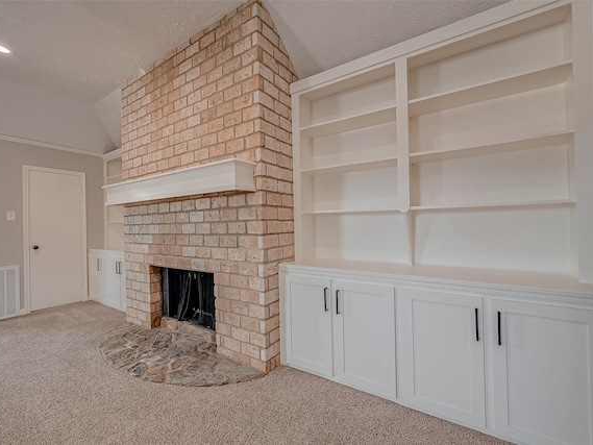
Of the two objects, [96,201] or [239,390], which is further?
[96,201]

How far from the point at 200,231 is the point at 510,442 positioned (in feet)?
7.91

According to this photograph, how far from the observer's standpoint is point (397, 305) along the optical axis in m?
1.79

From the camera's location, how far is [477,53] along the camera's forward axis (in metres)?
1.98

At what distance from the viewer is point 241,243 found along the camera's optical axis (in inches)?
87.5

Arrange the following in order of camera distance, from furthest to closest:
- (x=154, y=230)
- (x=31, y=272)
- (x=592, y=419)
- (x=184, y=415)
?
1. (x=31, y=272)
2. (x=154, y=230)
3. (x=184, y=415)
4. (x=592, y=419)

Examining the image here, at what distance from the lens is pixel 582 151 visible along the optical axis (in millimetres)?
1530

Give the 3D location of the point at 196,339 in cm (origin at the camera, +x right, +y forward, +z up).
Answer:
(-93, 260, -108)

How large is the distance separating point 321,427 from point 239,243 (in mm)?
1310

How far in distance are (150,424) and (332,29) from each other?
2873 millimetres

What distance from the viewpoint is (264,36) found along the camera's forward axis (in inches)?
85.7

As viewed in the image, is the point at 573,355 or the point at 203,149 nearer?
the point at 573,355

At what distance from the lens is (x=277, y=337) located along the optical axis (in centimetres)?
226

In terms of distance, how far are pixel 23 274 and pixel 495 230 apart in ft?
17.0

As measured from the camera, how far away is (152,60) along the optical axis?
283cm

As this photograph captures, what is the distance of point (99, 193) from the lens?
14.3 feet

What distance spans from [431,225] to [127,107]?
10.9 ft

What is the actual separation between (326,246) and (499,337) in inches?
54.4

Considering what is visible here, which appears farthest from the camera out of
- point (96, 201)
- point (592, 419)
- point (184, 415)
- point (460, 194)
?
point (96, 201)

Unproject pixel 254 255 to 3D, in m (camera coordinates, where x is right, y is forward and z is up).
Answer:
(-0.32, 2.15, -0.25)

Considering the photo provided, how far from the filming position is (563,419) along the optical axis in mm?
1392

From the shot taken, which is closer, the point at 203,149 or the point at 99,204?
the point at 203,149

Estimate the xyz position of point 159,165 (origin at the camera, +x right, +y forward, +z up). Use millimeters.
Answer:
(-1358, 2784, 568)
